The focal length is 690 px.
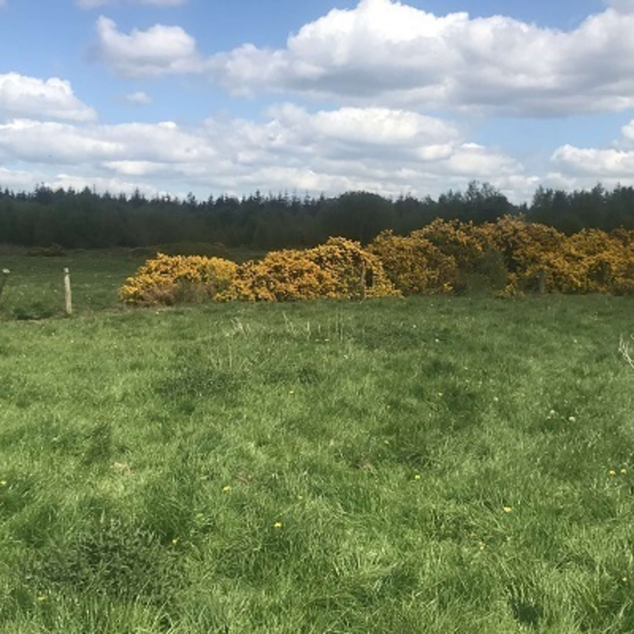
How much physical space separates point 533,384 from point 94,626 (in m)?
7.80

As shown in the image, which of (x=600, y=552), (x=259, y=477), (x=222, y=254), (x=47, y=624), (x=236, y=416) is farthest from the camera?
(x=222, y=254)

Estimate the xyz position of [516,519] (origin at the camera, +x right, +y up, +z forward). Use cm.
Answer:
(152, -154, 529)

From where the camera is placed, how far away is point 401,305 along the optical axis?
22.5 meters

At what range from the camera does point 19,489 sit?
5.70 m

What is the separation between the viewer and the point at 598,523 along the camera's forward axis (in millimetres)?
5320

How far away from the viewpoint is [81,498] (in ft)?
18.1

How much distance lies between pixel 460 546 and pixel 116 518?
2491mm

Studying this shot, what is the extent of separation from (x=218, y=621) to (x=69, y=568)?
1.03m

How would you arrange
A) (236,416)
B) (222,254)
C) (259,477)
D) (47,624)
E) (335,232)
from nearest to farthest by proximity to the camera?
(47,624) → (259,477) → (236,416) → (222,254) → (335,232)

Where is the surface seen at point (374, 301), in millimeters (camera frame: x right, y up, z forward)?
(1965, 527, 23875)

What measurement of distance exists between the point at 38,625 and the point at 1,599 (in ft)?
1.54

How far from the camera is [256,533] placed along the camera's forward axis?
4945mm

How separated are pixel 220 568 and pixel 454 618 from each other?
1555 mm

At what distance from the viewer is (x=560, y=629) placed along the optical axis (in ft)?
12.6

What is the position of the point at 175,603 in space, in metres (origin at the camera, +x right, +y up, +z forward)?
(-0.81, -1.65, 4.00)

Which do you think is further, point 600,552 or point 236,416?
point 236,416

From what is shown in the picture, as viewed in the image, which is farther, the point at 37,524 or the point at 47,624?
the point at 37,524

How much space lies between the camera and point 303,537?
486cm

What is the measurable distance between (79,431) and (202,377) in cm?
265

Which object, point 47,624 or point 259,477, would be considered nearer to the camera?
point 47,624

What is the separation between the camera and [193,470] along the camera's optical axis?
6164 mm

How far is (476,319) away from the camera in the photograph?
57.6 ft
